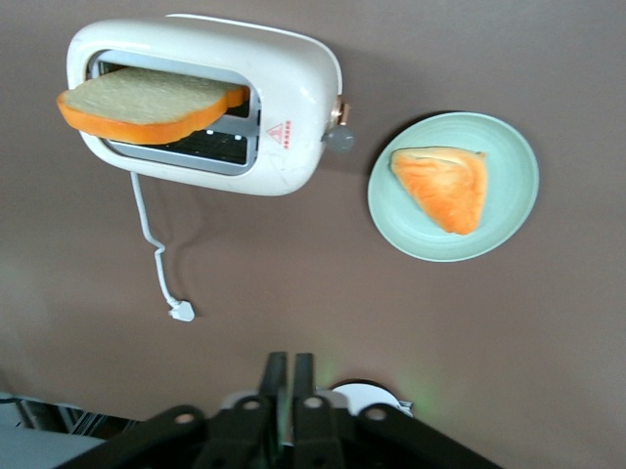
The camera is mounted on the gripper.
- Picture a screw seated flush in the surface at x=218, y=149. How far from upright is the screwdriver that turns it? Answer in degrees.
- 9°
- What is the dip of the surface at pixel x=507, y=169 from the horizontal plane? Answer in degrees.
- 15°
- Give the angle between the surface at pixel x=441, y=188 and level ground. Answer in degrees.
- 11°
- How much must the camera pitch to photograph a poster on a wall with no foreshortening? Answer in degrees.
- 59°
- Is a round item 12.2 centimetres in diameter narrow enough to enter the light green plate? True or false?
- true
